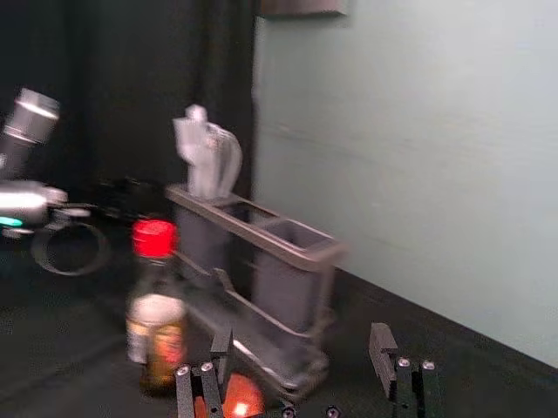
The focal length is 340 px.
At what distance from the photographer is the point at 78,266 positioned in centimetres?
53.0

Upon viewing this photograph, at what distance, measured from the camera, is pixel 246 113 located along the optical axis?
103.7 cm

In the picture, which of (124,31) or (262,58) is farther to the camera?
(262,58)

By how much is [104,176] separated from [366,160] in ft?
2.270

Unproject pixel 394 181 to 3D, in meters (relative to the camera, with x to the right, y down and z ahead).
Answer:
(0.280, -0.068, 0.828)

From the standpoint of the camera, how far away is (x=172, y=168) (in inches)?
40.23

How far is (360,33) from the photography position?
31.82 inches

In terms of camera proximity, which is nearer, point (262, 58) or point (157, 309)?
point (157, 309)

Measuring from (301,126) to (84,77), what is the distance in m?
0.556

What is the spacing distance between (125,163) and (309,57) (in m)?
0.576

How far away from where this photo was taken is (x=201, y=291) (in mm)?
490

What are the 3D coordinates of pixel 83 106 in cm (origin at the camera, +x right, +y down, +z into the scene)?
(-47.2, -25.0, 82.4)

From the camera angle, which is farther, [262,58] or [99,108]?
[262,58]

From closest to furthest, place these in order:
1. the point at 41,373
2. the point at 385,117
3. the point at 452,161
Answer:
the point at 41,373
the point at 452,161
the point at 385,117

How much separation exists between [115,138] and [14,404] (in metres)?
0.715

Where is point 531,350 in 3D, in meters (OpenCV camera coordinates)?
(0.527, 0.294, 0.708)

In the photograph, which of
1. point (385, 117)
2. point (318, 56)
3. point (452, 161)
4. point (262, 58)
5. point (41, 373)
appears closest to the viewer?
point (41, 373)

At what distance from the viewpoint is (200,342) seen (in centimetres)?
40.8

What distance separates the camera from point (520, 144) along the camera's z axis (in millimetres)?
651

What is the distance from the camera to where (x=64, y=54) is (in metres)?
0.754

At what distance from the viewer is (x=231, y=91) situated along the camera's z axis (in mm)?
1006

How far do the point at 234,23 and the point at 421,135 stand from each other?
1.935 feet

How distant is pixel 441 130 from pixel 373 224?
27.8 cm
